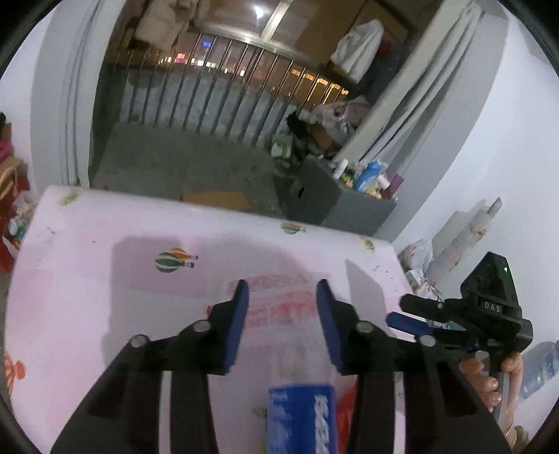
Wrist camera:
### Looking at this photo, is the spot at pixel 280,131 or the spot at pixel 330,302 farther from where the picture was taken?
the spot at pixel 280,131

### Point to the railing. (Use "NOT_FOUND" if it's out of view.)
227,97

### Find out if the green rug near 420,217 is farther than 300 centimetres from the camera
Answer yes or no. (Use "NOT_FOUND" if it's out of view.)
NOT_FOUND

